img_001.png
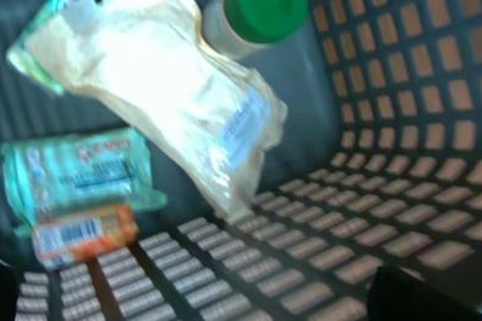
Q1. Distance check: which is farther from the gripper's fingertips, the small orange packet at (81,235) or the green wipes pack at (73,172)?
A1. green wipes pack

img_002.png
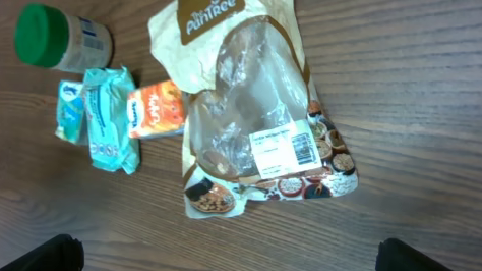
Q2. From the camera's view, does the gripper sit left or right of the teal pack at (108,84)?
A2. right

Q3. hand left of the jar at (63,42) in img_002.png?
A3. no

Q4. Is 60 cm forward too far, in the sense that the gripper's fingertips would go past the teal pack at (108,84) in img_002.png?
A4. yes

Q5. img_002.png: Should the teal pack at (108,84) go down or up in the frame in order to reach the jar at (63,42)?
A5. up

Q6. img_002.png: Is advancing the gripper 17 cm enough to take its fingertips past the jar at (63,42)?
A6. no

